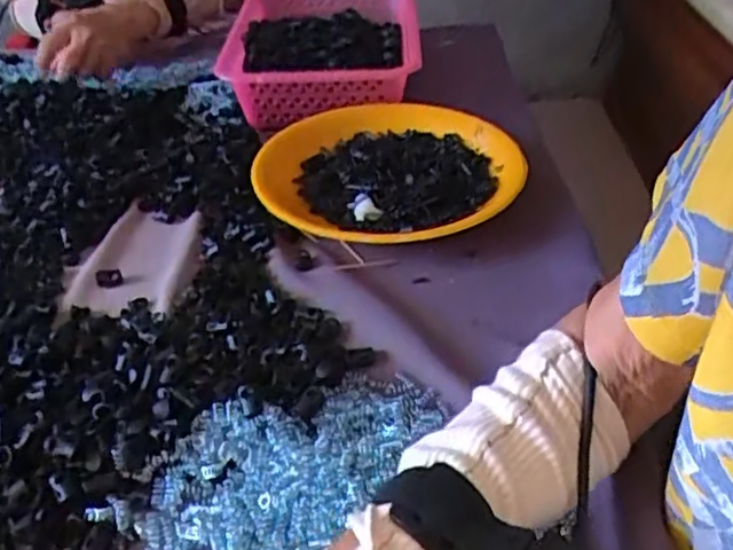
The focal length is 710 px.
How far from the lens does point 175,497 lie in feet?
1.379

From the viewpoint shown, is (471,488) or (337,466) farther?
(337,466)

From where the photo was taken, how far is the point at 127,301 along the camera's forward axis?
0.572 meters

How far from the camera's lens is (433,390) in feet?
1.585

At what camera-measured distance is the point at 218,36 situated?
3.523 feet

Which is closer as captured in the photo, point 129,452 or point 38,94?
point 129,452

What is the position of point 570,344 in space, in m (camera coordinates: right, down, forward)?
(0.102, 0.034, 0.352)

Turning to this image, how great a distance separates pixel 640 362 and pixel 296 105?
1.761ft

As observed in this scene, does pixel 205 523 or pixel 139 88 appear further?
pixel 139 88

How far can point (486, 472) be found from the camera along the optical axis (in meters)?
0.318

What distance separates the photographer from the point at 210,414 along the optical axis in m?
0.451

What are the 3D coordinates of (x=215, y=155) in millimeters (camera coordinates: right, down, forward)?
(-147, -117, 704)

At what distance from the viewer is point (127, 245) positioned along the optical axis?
0.624m

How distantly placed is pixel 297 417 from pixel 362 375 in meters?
0.067

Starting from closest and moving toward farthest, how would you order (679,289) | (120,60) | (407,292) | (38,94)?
1. (679,289)
2. (407,292)
3. (38,94)
4. (120,60)

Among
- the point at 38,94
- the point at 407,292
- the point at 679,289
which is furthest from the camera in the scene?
the point at 38,94

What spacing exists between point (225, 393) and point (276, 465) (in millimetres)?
63

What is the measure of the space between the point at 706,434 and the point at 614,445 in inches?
2.37

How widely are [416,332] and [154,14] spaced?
58.1 centimetres

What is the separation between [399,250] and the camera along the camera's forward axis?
0.590 m

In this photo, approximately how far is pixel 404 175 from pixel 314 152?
9.9 cm

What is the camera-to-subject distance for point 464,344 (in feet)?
1.734

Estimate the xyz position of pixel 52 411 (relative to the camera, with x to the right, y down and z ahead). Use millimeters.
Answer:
(-200, 87, 460)
